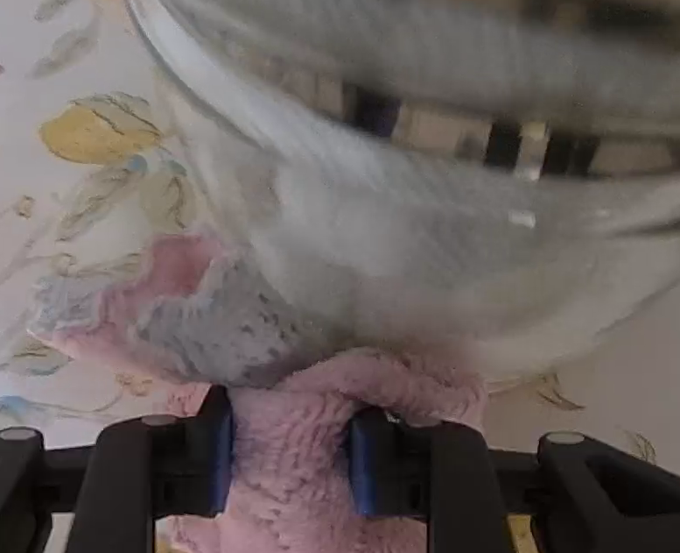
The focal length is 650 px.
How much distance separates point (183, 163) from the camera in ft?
0.766

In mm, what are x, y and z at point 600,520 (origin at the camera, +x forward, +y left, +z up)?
(71, -32, -30)

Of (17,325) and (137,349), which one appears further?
(17,325)

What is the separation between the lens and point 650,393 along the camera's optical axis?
0.194 m

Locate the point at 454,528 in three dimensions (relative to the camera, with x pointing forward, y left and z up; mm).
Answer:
(72, -14, -29)

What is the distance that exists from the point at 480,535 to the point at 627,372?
14.9 centimetres

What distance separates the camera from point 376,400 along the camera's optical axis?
12.1cm

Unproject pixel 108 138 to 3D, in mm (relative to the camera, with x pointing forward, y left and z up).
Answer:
(237, 89, 53)

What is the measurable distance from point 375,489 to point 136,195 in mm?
163

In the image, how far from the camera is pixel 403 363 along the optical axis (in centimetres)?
12.6

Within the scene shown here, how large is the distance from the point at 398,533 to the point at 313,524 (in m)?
0.018

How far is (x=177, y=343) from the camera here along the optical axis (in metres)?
0.122

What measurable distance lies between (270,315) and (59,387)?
114mm

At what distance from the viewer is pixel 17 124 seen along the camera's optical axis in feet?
0.796

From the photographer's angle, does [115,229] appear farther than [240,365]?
Yes

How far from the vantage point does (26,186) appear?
0.231 meters

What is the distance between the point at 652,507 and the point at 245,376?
3.05 inches

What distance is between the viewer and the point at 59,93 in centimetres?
24.7

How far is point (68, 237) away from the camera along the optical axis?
222mm
